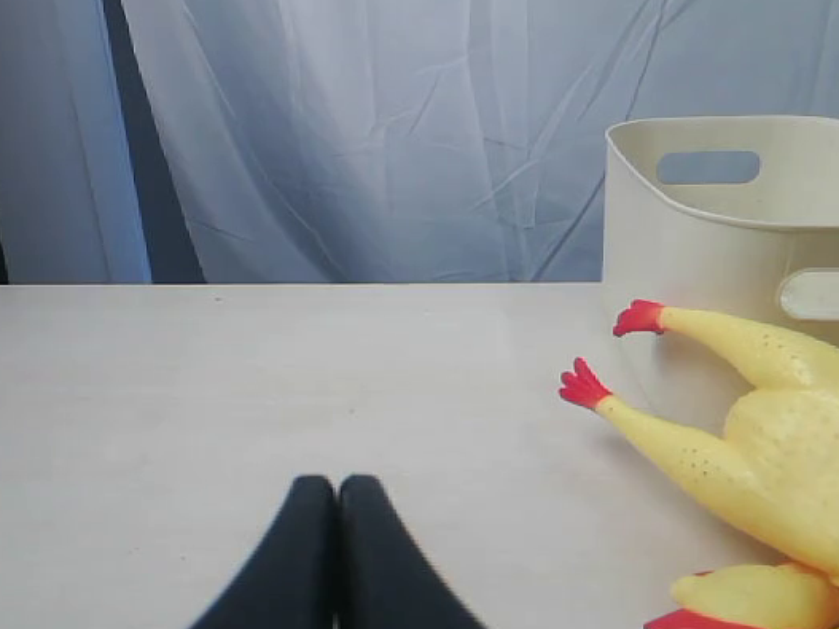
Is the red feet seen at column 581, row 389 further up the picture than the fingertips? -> Yes.
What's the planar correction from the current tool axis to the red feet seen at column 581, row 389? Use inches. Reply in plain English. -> Aligning the claw with the red feet seen at column 581, row 389 in the gripper frame takes 5.7 inches right and 5.0 inches down.
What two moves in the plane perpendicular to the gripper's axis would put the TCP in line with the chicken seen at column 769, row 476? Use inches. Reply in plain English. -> The alignment correction needed for the chicken seen at column 769, row 476 in the tool frame is 7.1 inches right and 4.1 inches down.
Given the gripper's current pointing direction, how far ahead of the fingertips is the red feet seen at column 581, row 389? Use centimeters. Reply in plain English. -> Measured along the approach axis, the fingertips are short of the red feet seen at column 581, row 389 by 31.2 centimeters.
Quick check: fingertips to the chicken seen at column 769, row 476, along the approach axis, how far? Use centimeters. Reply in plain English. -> Along where the gripper points, the separation between its tips and the chicken seen at column 769, row 476 is 18.3 centimeters.
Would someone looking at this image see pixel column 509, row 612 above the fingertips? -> No.
